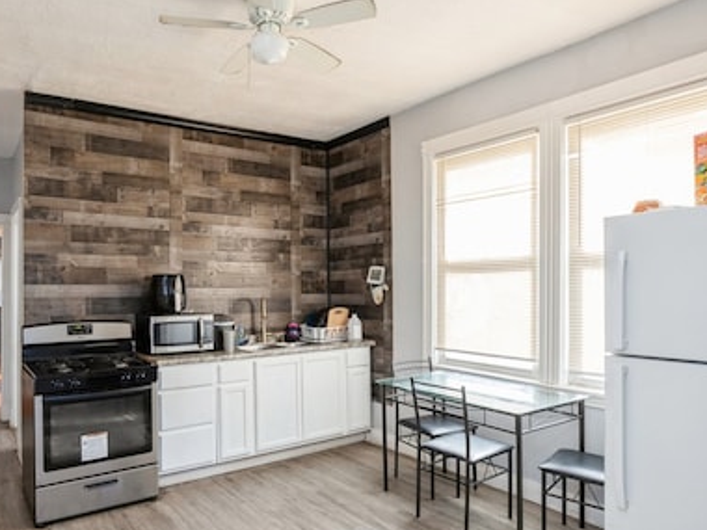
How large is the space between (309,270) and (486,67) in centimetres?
227

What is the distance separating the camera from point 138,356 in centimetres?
350

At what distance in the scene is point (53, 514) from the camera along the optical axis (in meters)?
2.74

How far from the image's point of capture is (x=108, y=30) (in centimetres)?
279

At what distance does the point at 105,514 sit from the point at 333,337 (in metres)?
2.28

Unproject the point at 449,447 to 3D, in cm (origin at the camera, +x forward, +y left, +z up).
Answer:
(302, -52, -104)

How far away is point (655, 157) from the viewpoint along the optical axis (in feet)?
10.3

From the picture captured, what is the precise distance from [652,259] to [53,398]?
10.1 ft

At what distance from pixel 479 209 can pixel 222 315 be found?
87.5 inches

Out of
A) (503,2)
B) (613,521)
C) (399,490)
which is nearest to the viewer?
(613,521)

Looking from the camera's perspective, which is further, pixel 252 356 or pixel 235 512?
pixel 252 356

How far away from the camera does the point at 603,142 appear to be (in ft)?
11.0

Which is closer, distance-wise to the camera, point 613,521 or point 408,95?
point 613,521

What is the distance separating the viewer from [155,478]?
10.4ft

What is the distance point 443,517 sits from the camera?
125 inches

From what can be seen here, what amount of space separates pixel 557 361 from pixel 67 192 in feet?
11.5

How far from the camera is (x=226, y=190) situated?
450 cm

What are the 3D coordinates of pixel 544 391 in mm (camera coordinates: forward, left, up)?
(3330, -1117, -773)

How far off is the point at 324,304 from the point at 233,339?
55.5 inches

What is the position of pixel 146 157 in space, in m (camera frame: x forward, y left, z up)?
(4.03, 1.66, 0.86)

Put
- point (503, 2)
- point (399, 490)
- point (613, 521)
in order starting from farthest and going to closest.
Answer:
1. point (399, 490)
2. point (503, 2)
3. point (613, 521)

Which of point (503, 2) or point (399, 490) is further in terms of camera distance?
point (399, 490)

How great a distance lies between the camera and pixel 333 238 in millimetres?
5134
